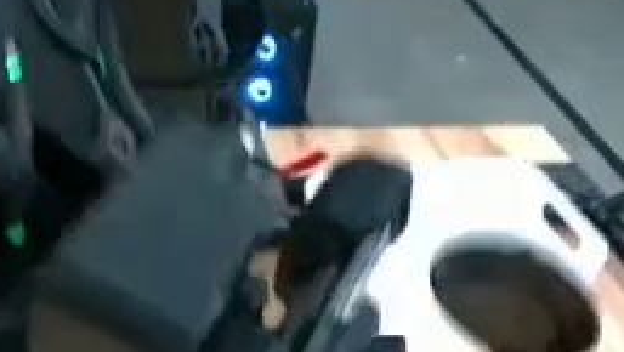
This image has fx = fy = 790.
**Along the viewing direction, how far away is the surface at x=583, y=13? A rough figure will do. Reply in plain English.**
The range from the camera to the surface at x=583, y=13 is 3.8 m.

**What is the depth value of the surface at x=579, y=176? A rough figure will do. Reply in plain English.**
From the lens, the surface at x=579, y=176 is about 0.7 m away.

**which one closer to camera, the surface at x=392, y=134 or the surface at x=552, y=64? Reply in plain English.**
Out of the surface at x=392, y=134 and the surface at x=552, y=64, closest to the camera is the surface at x=392, y=134.

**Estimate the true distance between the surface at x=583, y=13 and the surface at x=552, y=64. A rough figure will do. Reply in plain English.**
The segment joining the surface at x=583, y=13 and the surface at x=552, y=64 has a length of 0.8 m.

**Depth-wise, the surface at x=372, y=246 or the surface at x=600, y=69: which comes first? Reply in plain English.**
Looking at the surface at x=372, y=246 and the surface at x=600, y=69, what sits nearer the lens is the surface at x=372, y=246.

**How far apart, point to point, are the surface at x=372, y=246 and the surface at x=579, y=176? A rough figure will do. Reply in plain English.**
A string stretched from the surface at x=372, y=246 to the surface at x=579, y=176 would measure 0.5 m.

